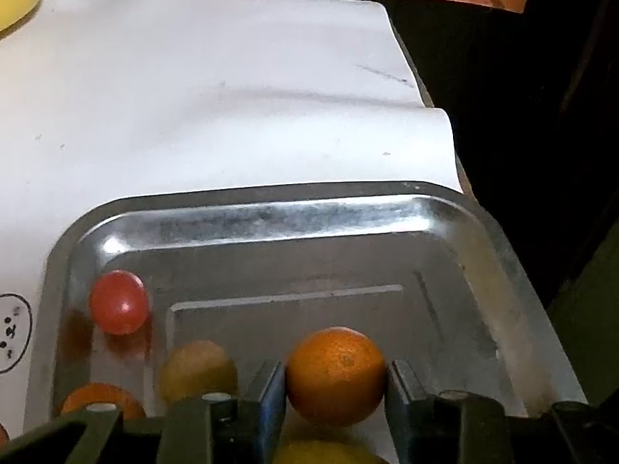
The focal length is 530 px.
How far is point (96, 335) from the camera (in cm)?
19.5
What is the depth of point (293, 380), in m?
0.155
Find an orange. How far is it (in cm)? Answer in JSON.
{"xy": [335, 376], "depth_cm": 15.1}
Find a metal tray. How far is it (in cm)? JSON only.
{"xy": [495, 265], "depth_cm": 23.6}
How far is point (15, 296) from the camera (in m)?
0.200
